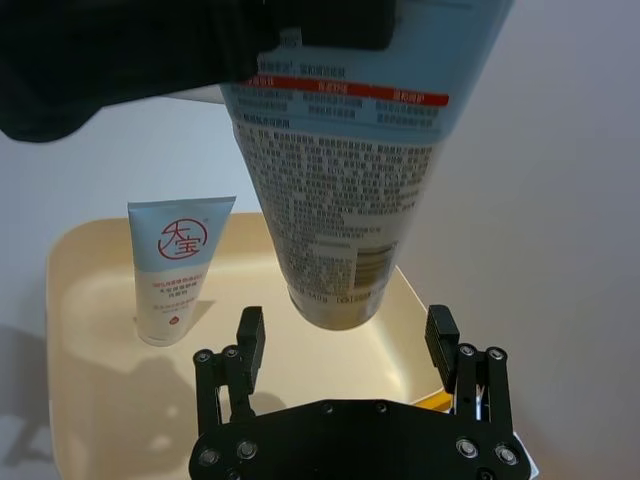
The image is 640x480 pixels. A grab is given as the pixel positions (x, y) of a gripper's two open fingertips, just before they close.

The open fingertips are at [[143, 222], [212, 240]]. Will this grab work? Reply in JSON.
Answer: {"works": false, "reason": "slips"}

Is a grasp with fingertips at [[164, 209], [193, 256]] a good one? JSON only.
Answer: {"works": true}

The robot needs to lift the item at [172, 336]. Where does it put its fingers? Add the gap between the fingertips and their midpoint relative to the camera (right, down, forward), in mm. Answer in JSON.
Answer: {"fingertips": [[116, 233], [238, 233]], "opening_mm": 88, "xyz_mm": [-107, -5, 299]}

